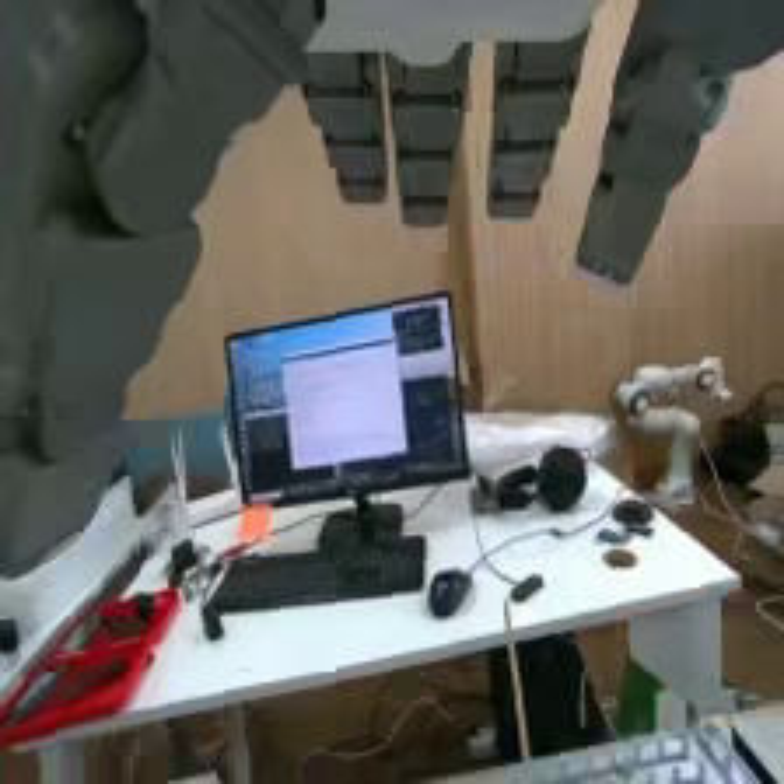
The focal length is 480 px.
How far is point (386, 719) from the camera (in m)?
1.685
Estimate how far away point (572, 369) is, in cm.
268.1
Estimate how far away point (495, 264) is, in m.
2.578
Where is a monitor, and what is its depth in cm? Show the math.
Location: (351, 393)
Edges: (237, 431), (460, 409)
Size in the image = √((460 - 237)² + (431 - 409)²) = 224 px
Real size ≈ 53.0 cm
Depth = focal length × real size / size in the image = 480 × 53.0 / 224 = 113.6 cm
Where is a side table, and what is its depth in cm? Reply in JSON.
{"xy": [281, 656], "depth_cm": 81.3}
